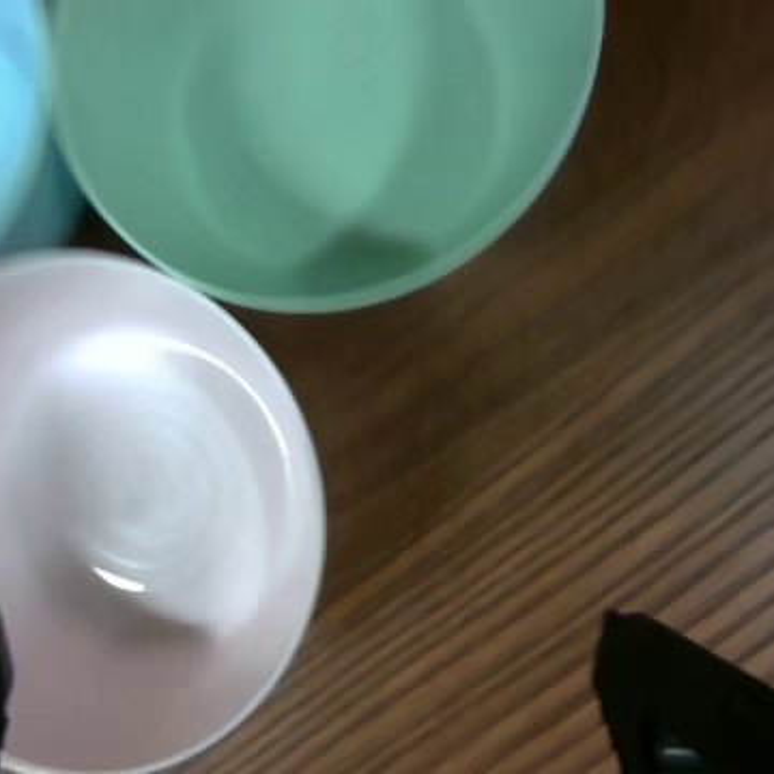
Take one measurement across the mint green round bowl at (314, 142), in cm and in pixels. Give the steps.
Physical size ~ 10.8 cm
Opposite edges: (67, 155), (562, 155)
Size in the image = 562 - 67 = 495 px
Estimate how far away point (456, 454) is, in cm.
18.7
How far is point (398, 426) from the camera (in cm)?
19.0
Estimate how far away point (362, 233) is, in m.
0.19
